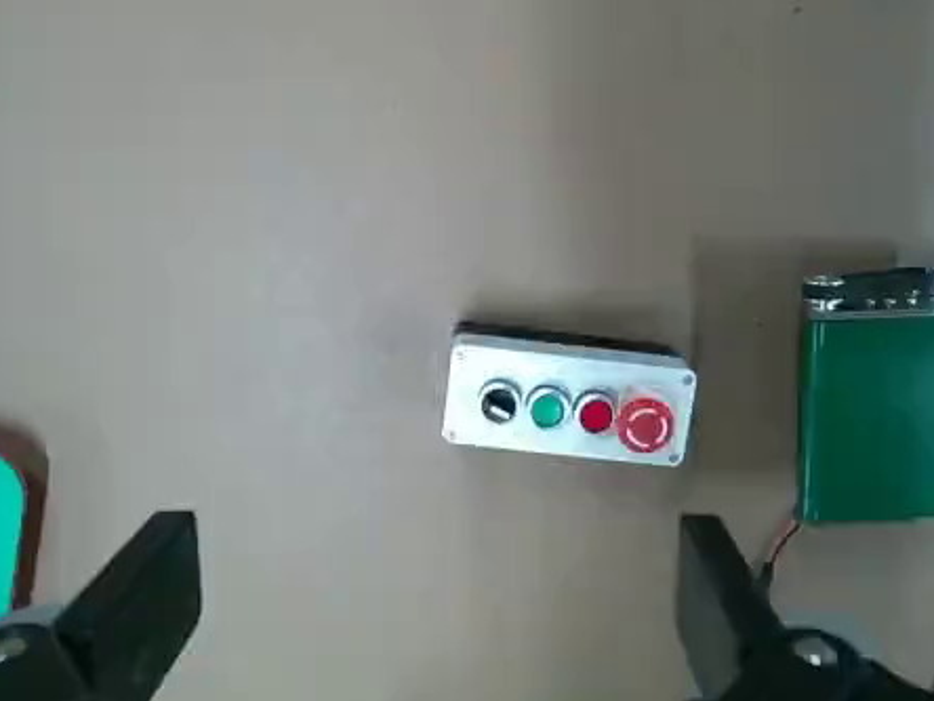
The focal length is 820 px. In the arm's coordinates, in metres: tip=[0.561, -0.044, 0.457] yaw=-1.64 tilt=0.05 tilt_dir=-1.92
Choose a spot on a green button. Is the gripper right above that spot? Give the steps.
Green button: pixel (547, 409)
Going straight down, the gripper lands at: (458, 244)
Offset right in the image ≈ 0.061 m
Offset up in the image ≈ -0.105 m
Image right, in the arm's axes = (cos(yaw), sin(yaw)) = (cos(-1.64), sin(-1.64)) = (-0.069, -0.998)
Image up, in the arm's axes = (-sin(yaw), cos(yaw)) = (0.998, -0.069)
Move = offset right × image right + offset up × image up = 0.061 × (-0.069, -0.998) + (-0.105) × (0.998, -0.069) = (-0.109, -0.054) m
Target = tip + move = (0.561, -0.044) + (-0.109, -0.054) = (0.452, -0.098) m
Distance to move = √((-0.109)² + (-0.054)²) = 0.122 m
Lined up (within 0.02 m)? 0.122 ≥ 0.02, so no
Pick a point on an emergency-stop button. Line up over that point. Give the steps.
Emergency-stop button: pixel (644, 424)
Going straight down, the gripper lands at: (458, 244)
Offset right in the image ≈ 0.125 m
Offset up in the image ≈ -0.113 m
Image right, in the arm's axes = (cos(yaw), sin(yaw)) = (cos(-1.64), sin(-1.64)) = (-0.069, -0.998)
Image up, in the arm's axes = (-sin(yaw), cos(yaw)) = (0.998, -0.069)
Move = offset right × image right + offset up × image up = 0.125 × (-0.069, -0.998) + (-0.113) × (0.998, -0.069) = (-0.121, -0.117) m
Target = tip + move = (0.561, -0.044) + (-0.121, -0.117) = (0.440, -0.161) m
Distance to move = √((-0.121)² + (-0.117)²) = 0.168 m
Lined up before moving (within 0.02 m)? 0.168 ≥ 0.02, so no
